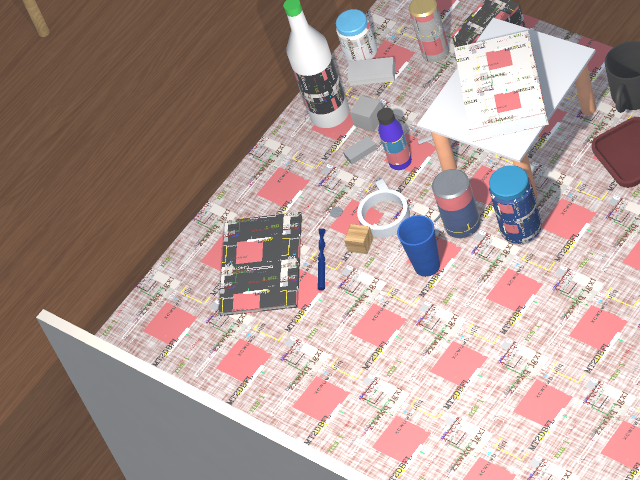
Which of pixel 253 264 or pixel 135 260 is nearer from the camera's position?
pixel 253 264

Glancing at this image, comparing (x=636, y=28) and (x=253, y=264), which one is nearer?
(x=253, y=264)

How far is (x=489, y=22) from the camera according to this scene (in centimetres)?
435.2

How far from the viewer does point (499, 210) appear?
4.056 metres

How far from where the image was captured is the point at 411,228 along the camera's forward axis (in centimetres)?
409.5

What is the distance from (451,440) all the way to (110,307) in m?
1.509

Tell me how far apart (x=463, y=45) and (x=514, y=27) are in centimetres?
14.7

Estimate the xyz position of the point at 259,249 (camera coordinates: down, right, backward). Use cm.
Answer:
(1.7, -10.9, -423.6)

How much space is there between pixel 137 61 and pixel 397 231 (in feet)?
5.802

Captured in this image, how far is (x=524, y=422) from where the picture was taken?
12.779ft

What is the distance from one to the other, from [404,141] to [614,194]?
393 mm

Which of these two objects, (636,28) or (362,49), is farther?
(636,28)

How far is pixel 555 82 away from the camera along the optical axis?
13.569 ft

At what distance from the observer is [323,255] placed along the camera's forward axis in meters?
4.199

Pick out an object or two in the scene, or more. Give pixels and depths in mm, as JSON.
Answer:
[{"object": "bottle", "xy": [393, 140], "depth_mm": 4222}, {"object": "cup", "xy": [420, 244], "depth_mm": 4038}]

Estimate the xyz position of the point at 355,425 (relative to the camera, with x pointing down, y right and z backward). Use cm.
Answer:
(31.3, 6.0, -396.9)

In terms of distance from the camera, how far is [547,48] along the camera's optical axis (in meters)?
4.189

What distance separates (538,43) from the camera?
165.38 inches
